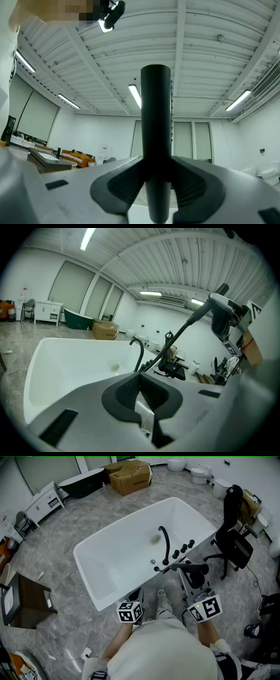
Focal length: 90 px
Q1. Depth estimate for the spot at pixel x=224, y=42, please. I need it in metres.
A1. About 0.99 meters.

Q2. depth of the spot at pixel x=235, y=83
I need it in metres.
A2. About 1.63 meters.

Q3. From the camera, how far is the spot at pixel x=231, y=142? I need it in metres.
A3. About 2.68 meters.

